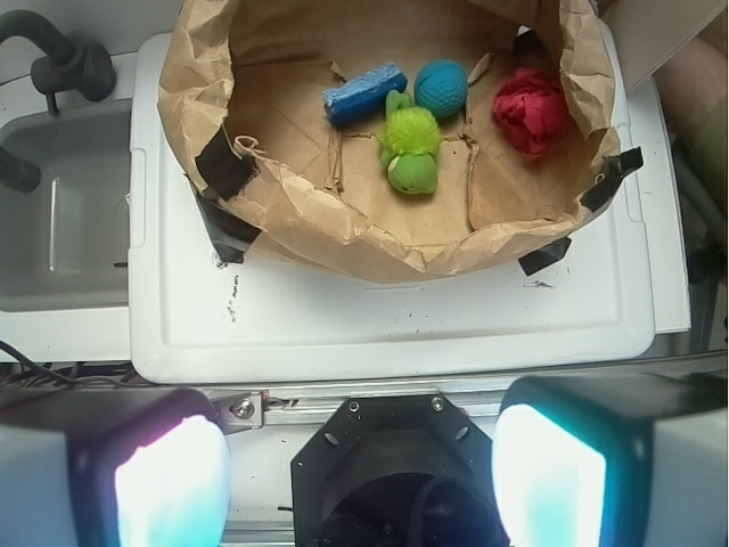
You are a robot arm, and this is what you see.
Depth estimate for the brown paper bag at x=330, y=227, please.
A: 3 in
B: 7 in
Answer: B
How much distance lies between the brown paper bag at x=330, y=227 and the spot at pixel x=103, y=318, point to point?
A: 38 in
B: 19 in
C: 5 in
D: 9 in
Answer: D
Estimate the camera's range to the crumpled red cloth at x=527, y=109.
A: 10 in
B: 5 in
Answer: A
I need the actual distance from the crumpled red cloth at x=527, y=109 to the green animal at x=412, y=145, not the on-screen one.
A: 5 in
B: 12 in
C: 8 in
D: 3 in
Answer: D
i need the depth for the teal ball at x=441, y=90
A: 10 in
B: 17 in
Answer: A
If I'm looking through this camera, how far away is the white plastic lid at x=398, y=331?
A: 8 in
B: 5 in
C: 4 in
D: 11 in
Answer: D
